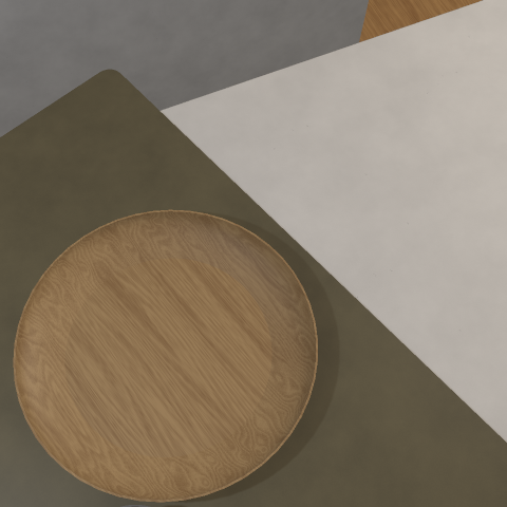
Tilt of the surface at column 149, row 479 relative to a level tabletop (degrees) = 27
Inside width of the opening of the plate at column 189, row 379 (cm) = 24.3
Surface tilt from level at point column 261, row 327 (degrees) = 0
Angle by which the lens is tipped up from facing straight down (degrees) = 26
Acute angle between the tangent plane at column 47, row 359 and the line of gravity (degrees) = 66
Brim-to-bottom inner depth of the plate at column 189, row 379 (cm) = 2.4
